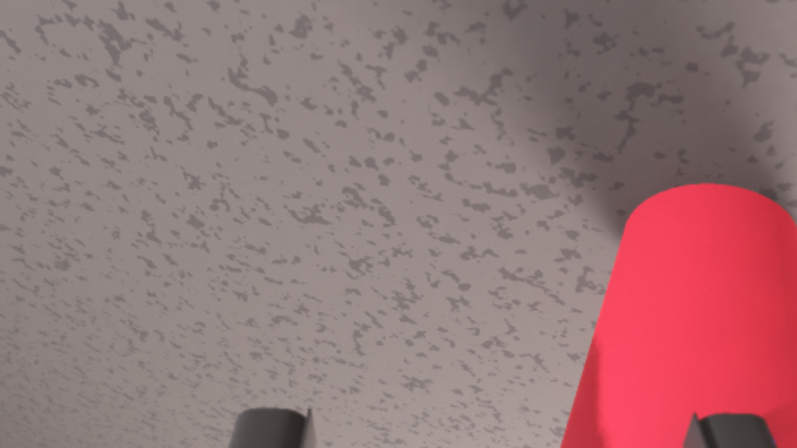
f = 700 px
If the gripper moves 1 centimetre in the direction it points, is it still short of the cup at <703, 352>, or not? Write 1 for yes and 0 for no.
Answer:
1
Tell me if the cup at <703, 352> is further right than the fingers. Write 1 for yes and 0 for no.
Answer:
1
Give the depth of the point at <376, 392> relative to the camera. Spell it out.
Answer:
thirty-seven centimetres
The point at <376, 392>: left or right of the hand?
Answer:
left
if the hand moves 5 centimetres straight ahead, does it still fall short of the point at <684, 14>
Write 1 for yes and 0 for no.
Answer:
1
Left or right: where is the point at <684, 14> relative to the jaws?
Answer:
right
